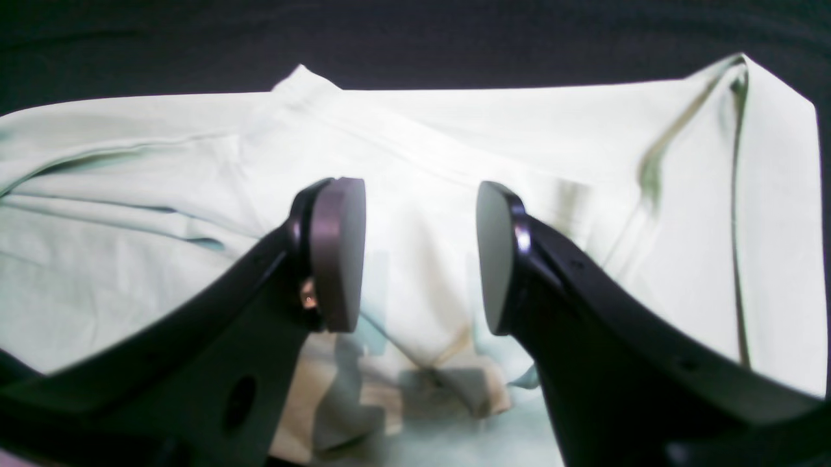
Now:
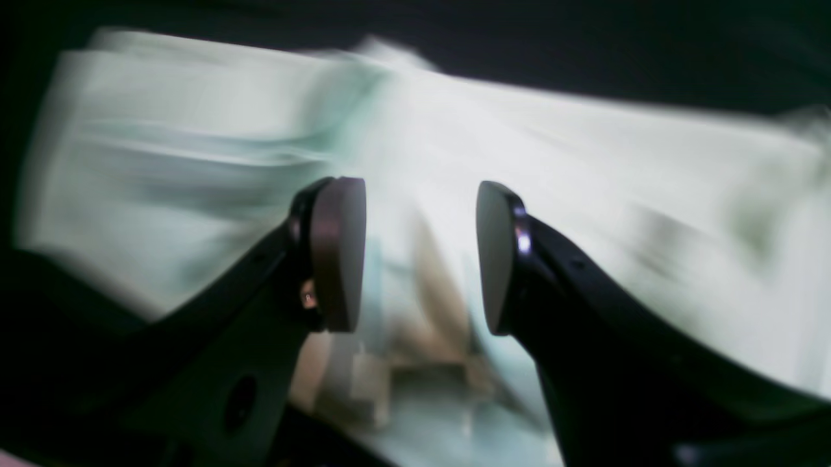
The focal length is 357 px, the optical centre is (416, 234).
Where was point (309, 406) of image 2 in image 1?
hidden
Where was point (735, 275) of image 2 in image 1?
[585, 219]
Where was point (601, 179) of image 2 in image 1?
[458, 149]
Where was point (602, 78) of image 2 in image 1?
[448, 55]
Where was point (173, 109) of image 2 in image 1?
[43, 139]
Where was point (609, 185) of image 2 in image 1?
[465, 153]
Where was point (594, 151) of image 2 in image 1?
[449, 123]
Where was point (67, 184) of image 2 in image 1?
out of view
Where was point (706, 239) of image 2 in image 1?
[556, 190]
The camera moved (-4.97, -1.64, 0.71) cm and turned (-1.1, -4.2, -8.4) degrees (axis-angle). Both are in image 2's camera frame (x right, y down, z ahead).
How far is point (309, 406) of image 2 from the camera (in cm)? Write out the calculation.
Match in image 1: hidden, so can't triangulate
Depth by eye ~ 18.4 cm
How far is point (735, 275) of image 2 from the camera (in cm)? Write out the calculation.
Match in image 1: (585, 219)
Lens distortion: small
Without the rotation = (585, 219) rotated by (1.1, 4.2, 8.4) degrees = (619, 239)
Shift in x = 619 - 735 = -116 px
Pixels from centre = 619 - 416 = 203 px
Depth = (focal length * move right - pixels from centre * move ahead) / shift = (357 * (-4.97) - 203 * 0.71) / (-116) = (-1774.29 - 144.13) / (-116) = -1918.42 / (-116) = 16.5 cm
